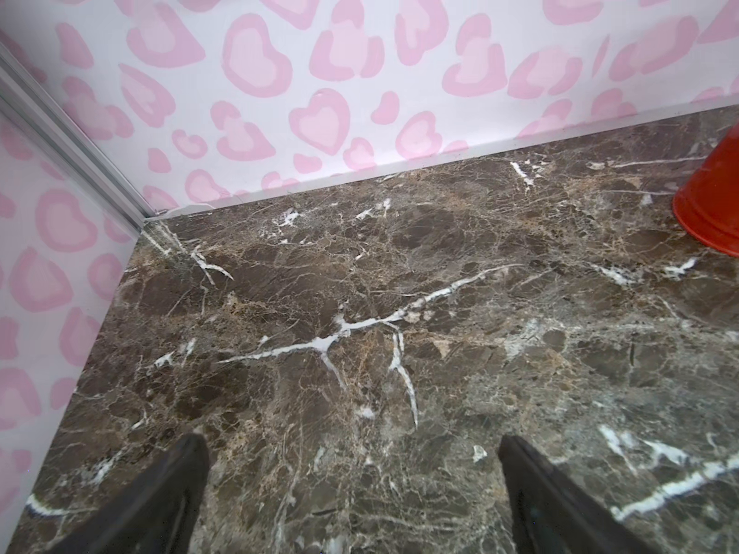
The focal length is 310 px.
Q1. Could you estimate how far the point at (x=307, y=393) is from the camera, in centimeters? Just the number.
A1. 25.5

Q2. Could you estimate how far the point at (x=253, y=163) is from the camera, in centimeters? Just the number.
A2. 39.5

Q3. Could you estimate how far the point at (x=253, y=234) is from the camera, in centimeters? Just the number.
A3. 36.3

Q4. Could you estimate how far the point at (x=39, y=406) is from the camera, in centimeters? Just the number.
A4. 29.6

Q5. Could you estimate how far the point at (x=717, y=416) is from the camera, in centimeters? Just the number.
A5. 21.3

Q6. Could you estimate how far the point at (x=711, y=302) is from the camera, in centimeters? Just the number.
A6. 25.1

